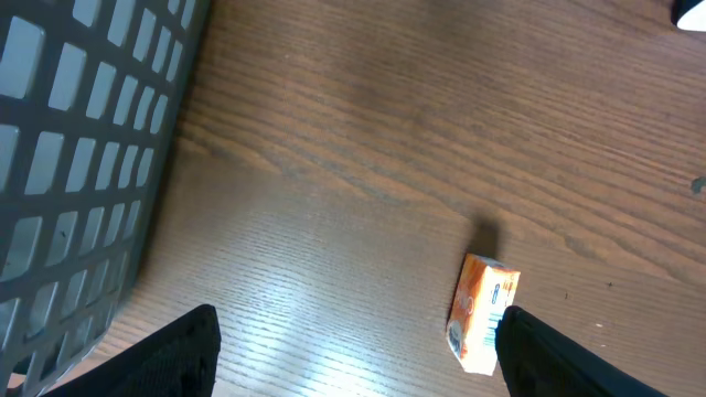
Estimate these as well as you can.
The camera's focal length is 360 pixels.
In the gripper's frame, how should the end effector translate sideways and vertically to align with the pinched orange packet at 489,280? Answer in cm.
9.1 cm right, 8.5 cm down
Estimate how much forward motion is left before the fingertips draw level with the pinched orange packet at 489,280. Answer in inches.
~4.9 in
